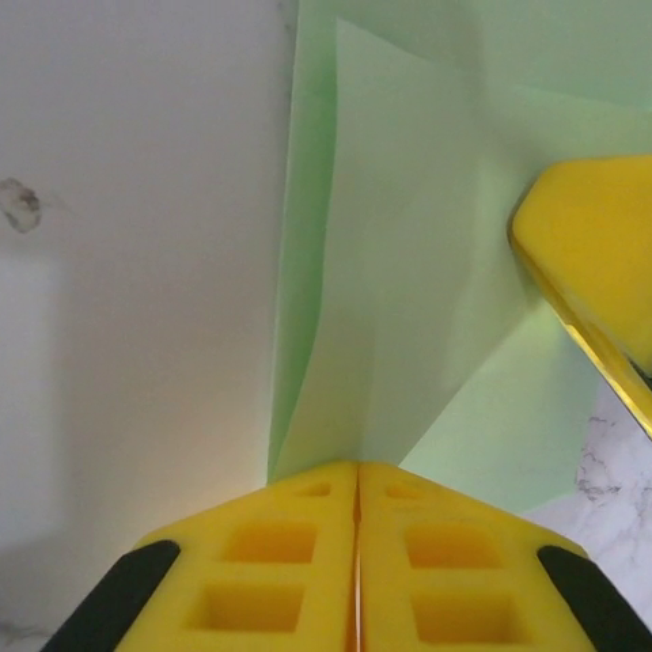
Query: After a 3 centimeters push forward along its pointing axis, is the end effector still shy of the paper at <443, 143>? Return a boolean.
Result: False
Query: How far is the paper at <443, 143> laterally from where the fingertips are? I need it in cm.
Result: 1.3 centimeters right
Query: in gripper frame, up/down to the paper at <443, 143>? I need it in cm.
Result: 5.6 centimeters up
